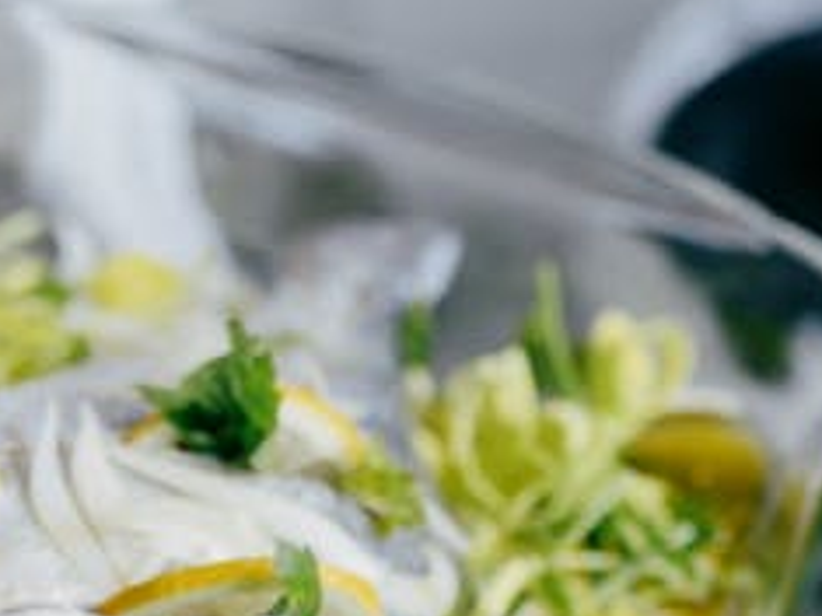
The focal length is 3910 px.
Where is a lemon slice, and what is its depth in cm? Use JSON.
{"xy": [243, 600], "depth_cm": 71.7}
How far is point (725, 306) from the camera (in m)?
0.888
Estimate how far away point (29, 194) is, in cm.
90.2
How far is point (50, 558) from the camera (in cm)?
71.0
